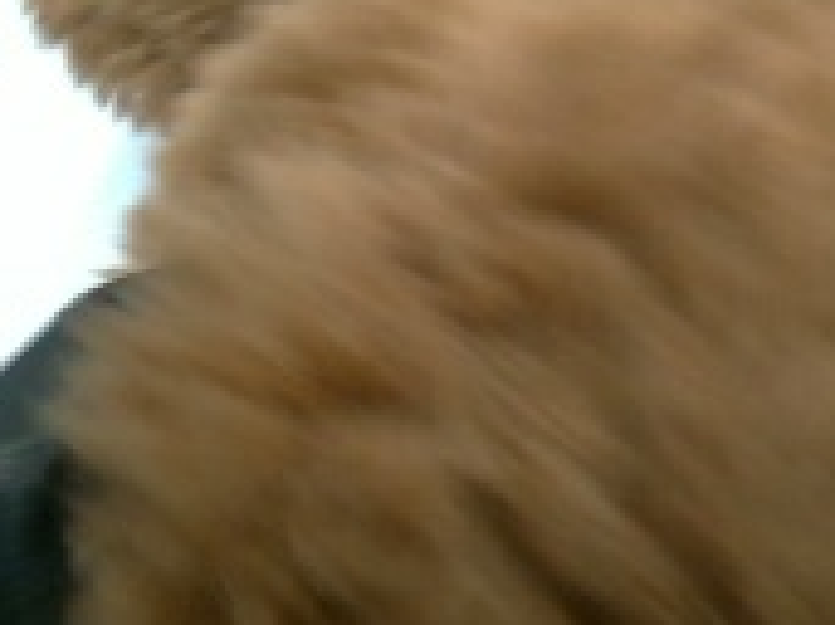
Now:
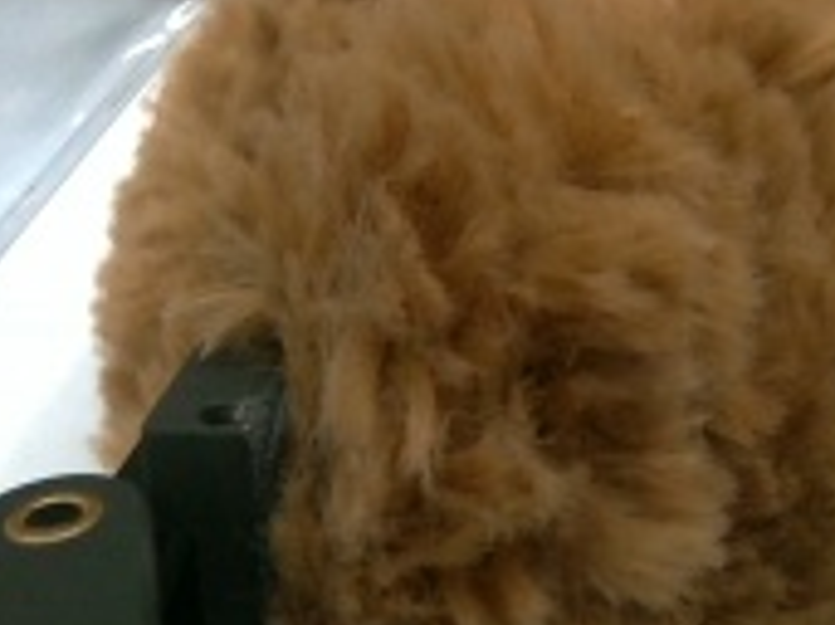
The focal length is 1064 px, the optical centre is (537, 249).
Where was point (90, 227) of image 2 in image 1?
out of view
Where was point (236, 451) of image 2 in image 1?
on the gripper
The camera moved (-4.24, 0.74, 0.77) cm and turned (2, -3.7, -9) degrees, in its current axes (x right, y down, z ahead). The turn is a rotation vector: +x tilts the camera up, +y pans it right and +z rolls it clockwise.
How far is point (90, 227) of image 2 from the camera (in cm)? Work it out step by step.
Same point in image 1: out of view, so can't triangulate
Depth ≈ 25.0 cm
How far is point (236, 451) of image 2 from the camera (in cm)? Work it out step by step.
Same point in image 1: it moves with the camera, so can't triangulate
Depth ≈ 7.2 cm
